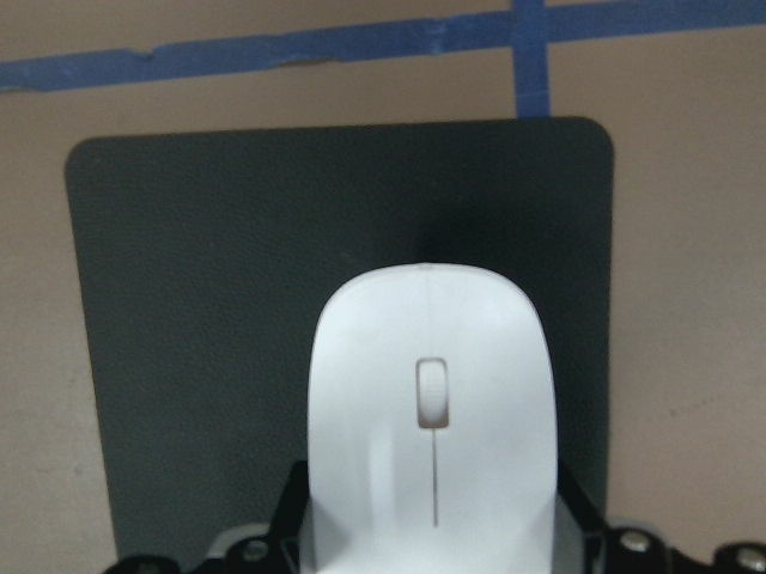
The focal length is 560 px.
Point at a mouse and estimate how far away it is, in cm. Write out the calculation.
Position in the image: (432, 400)
Opposite edges: (308, 418), (554, 418)
Size in the image = 554 - 308 = 246 px
Actual size ≈ 6.1 cm
Depth = focal length * actual size / size in the image = 560 * 6.1 / 246 = 13.9 cm
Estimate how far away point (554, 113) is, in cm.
16.0
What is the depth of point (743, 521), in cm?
17.9
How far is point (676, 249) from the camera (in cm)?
16.6
